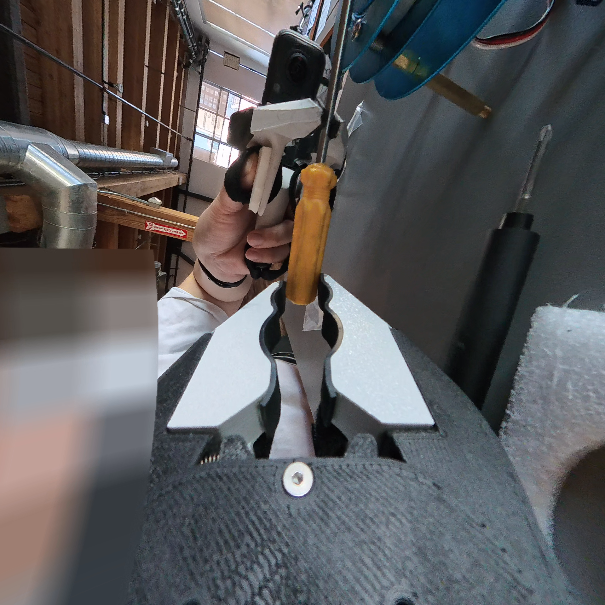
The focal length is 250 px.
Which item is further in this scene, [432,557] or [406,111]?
[406,111]

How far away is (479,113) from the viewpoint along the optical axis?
12.4 cm

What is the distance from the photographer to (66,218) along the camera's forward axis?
6.951ft

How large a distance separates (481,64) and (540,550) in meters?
0.199

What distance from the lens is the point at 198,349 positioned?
0.285 ft

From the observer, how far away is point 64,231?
2147 millimetres

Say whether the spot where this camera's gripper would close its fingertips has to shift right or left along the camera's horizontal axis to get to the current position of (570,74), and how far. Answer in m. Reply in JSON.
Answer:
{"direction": "right", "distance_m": 0.103}

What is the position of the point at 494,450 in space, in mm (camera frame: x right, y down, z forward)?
(44, 34, 59)

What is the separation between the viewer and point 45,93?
9.398 ft

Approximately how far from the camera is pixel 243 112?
0.156 metres

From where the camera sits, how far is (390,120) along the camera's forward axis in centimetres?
20.8

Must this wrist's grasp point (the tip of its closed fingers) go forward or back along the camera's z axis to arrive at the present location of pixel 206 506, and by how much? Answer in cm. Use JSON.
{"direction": "back", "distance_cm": 10.7}

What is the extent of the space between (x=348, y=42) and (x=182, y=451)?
16.5cm

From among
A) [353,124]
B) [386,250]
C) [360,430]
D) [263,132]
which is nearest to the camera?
[360,430]

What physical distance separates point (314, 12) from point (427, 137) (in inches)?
159.30

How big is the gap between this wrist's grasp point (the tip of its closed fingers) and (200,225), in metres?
0.139

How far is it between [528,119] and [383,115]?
142 millimetres

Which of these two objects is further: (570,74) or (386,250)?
(386,250)

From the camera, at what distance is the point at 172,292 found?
0.373 meters

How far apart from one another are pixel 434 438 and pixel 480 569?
0.077 feet

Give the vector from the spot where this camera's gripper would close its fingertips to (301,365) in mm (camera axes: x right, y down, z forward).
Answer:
(0, 85, 138)

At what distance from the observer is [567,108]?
95 millimetres

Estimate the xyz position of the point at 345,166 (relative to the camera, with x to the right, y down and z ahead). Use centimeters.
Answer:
(4.6, -14.7, 27.4)

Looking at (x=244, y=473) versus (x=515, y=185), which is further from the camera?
(x=515, y=185)

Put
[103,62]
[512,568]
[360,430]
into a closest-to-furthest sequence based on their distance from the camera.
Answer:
1. [512,568]
2. [360,430]
3. [103,62]

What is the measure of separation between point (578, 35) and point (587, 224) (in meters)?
0.076

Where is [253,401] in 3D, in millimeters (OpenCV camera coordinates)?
(-13, 27, 69)
